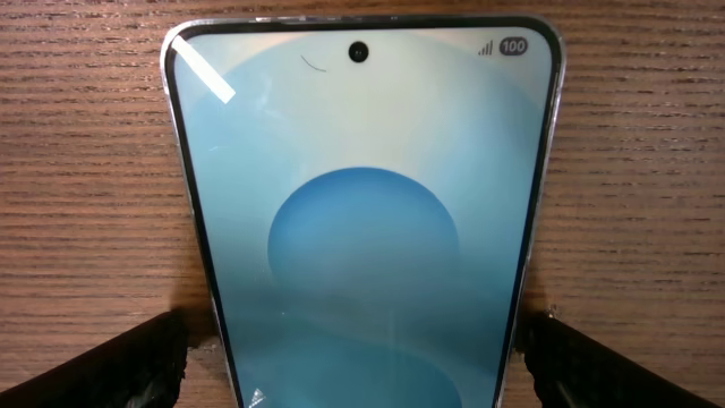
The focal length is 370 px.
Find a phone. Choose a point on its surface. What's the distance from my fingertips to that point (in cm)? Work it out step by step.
Where the fingertips would meet: pixel (359, 335), depth ≈ 9.5 cm
Phone: pixel (364, 124), depth ≈ 7.2 cm
Ahead = object depth - fingertip depth = 7.2 - 9.5 = -2.3 cm
Right of the fingertips ≈ 0.1 cm
Down from the fingertips ≈ -5.0 cm
Total distance = √(ahead² + right² + down²) = √((-2.3)² + 0.1² + (-5.0)²) = 5.5 cm
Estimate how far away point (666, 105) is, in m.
0.08
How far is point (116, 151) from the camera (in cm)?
8.1
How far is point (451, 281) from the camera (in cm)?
8.6
